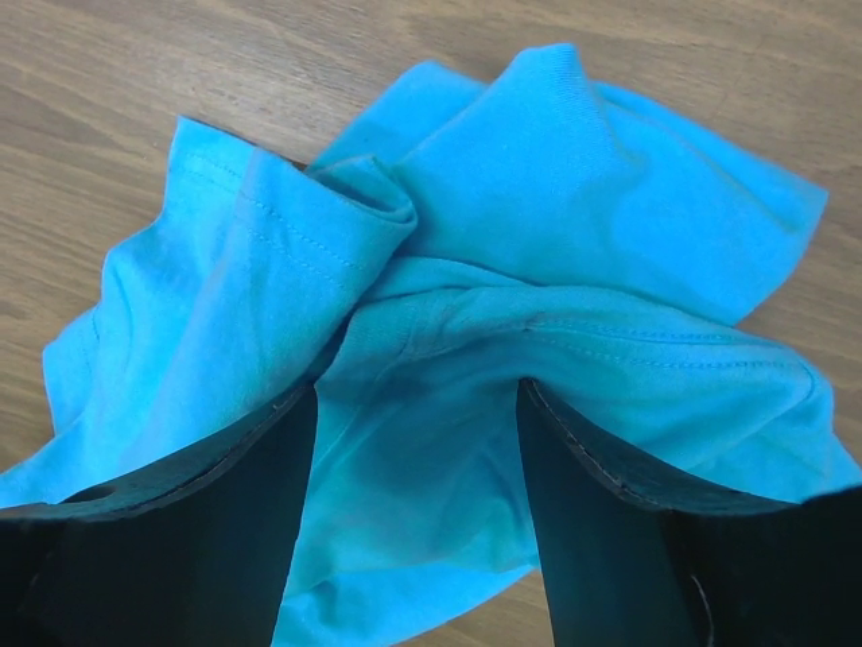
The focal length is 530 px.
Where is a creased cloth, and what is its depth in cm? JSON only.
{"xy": [536, 223], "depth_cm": 14.2}
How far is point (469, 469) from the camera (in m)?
0.164
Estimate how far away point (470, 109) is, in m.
0.136
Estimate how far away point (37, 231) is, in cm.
20.8
